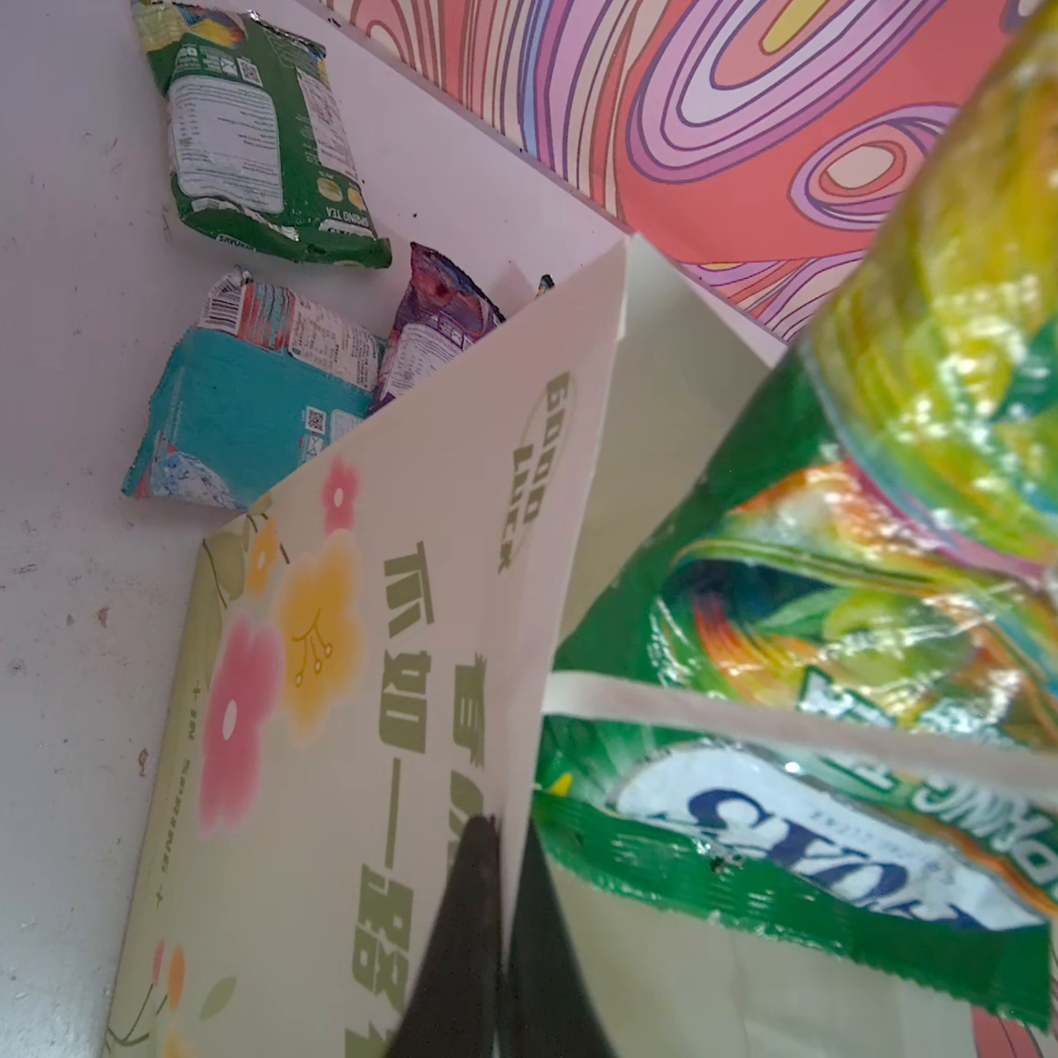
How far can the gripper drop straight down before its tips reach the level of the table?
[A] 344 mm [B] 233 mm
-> [B]
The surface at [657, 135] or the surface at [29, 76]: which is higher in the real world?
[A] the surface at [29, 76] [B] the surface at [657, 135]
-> [B]
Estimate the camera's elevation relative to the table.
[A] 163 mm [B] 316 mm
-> [B]
